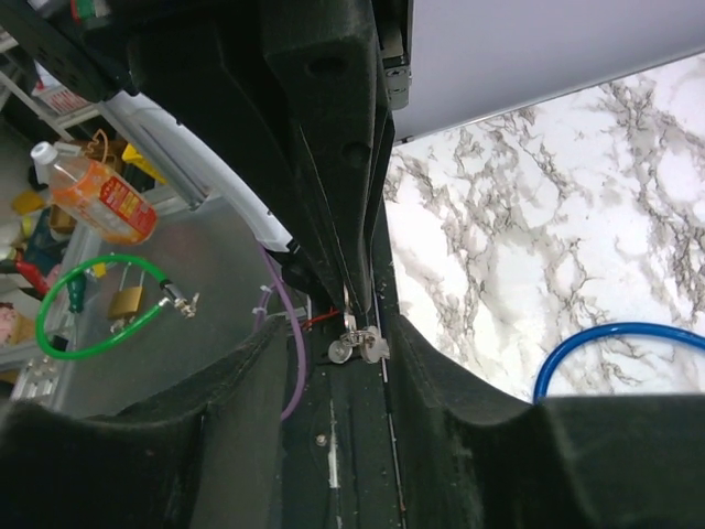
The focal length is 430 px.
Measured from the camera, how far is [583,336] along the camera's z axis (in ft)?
1.42

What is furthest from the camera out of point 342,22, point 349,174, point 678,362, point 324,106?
point 678,362

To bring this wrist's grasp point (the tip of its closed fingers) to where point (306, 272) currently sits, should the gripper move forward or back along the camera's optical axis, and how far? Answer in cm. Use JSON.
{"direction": "forward", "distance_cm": 31.3}

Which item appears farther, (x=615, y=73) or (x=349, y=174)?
(x=615, y=73)

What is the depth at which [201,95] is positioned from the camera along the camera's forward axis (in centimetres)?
9.5

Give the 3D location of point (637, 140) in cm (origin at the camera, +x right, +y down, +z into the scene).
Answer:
(35.8, -16.1, 54.4)

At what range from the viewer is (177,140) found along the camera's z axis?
357mm

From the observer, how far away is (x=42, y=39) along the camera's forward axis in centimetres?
28.1

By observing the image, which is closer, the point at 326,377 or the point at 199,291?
the point at 326,377

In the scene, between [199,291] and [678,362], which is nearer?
[678,362]

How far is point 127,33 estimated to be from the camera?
88mm

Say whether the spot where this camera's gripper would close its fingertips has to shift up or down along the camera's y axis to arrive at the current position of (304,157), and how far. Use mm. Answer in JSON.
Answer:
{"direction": "up", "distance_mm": 51}

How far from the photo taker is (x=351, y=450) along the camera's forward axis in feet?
1.49

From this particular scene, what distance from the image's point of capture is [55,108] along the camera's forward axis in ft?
6.58

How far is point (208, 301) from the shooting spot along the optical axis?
2.083 ft

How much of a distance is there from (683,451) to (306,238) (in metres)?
0.13

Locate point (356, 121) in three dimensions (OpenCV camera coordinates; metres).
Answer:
(0.000, -0.037, 0.110)

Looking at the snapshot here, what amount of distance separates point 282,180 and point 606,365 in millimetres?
414

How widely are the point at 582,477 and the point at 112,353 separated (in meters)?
0.73

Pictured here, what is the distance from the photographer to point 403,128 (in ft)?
2.34

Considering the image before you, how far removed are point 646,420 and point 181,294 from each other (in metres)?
0.68

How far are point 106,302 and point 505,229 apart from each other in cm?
62.5

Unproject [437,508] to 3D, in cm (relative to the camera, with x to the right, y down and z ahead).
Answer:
(1.3, 3.8, 6.8)

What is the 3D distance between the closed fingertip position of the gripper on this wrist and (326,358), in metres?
0.38

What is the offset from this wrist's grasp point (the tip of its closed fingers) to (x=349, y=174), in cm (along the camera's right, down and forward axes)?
(0.4, -4.7, -2.2)

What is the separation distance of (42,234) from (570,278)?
226.2 centimetres

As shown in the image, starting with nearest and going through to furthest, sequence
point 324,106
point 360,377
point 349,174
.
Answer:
point 324,106 → point 349,174 → point 360,377
